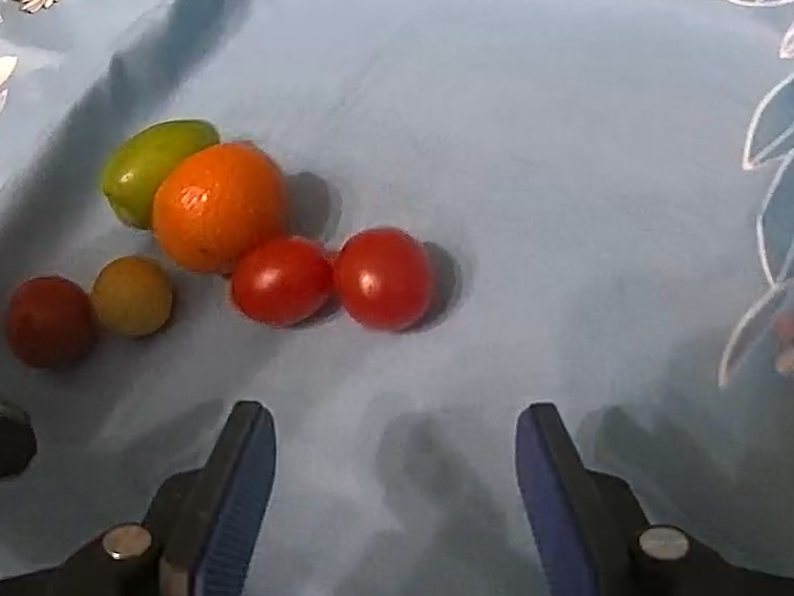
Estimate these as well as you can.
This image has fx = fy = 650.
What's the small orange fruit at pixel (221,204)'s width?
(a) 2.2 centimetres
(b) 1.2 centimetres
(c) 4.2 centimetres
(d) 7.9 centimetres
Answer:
(c) 4.2 centimetres
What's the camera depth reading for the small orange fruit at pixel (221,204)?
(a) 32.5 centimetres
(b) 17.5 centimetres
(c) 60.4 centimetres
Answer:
(b) 17.5 centimetres
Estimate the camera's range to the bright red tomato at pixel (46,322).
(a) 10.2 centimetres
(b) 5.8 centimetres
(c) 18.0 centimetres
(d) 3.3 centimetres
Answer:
(c) 18.0 centimetres
